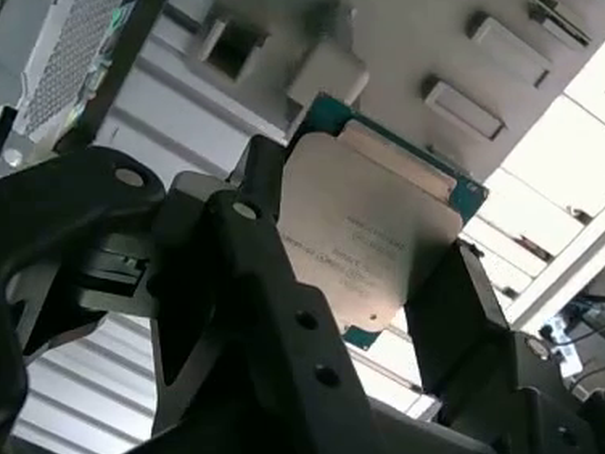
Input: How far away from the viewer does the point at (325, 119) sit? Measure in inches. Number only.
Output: 5.3
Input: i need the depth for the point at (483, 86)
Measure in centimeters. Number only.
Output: 41.1
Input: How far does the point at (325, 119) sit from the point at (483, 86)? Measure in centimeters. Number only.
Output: 30.6
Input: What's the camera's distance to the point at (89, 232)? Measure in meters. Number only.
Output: 0.093
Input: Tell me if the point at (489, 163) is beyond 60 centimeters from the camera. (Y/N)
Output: N
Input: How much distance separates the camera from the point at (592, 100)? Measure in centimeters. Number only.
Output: 42.1
